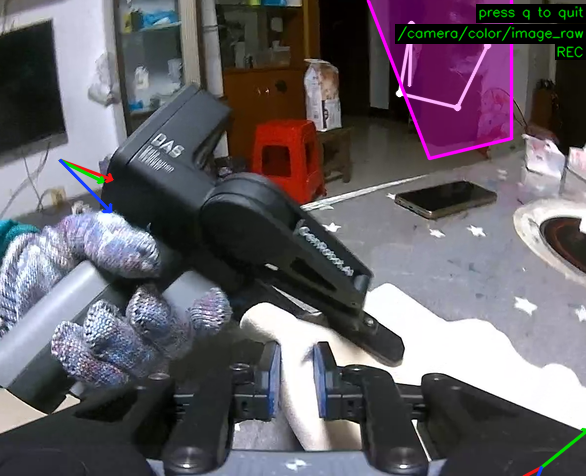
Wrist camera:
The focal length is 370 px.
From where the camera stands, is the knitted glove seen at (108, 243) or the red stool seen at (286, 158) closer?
the knitted glove
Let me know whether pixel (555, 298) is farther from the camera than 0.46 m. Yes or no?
no
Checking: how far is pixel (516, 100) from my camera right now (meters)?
3.38 m
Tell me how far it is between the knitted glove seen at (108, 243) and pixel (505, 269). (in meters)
0.36 m
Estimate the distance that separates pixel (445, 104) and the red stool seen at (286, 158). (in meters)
2.41 m
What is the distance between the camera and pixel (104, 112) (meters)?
1.65 m
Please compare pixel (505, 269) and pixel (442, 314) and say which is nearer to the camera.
pixel (442, 314)
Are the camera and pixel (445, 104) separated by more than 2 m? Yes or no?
yes
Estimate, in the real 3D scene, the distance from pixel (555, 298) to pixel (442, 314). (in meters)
0.14 m
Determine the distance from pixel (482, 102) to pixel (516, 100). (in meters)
0.41 m
